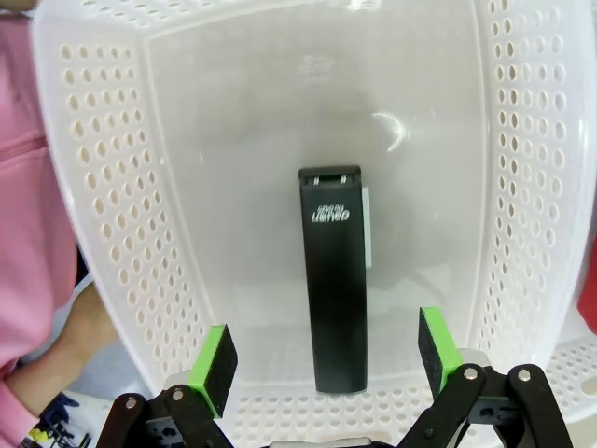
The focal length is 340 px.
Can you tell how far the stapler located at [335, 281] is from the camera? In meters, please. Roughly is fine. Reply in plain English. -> I'd say 0.16 m.
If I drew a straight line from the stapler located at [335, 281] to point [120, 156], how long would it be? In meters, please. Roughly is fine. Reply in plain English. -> Approximately 0.12 m.
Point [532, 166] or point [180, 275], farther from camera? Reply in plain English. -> I think point [180, 275].
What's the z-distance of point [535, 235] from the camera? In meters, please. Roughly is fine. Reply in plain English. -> Its depth is about 0.14 m.
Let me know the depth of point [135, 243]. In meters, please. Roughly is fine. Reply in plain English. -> It's about 0.16 m away.
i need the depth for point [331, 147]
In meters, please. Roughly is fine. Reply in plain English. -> That's 0.17 m.
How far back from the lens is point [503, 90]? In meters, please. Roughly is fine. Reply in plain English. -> 0.14 m, roughly.
